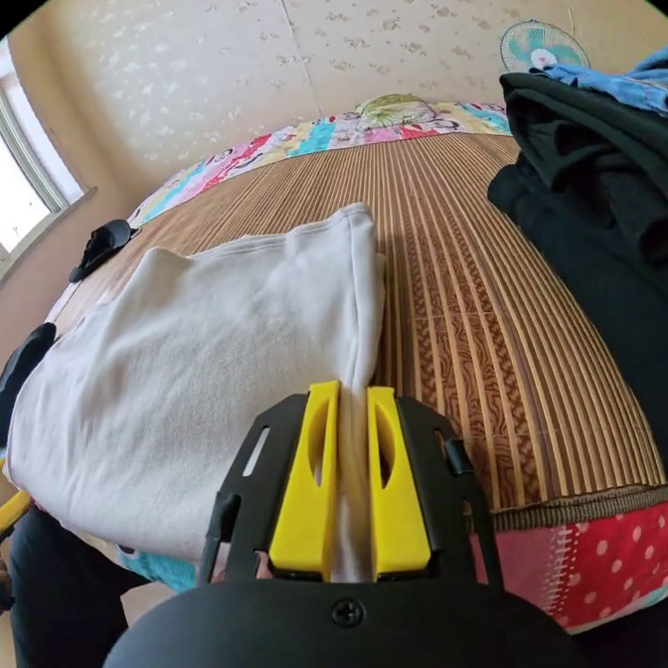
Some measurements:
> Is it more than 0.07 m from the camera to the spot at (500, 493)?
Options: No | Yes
Yes
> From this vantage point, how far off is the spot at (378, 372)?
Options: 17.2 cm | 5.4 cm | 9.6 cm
17.2 cm
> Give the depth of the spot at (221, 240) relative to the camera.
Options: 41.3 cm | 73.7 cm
41.3 cm
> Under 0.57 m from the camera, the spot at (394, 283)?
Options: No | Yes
Yes
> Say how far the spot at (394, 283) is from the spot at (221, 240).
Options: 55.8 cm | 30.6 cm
30.6 cm
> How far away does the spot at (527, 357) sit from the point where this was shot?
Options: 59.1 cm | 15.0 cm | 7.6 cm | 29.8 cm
15.0 cm
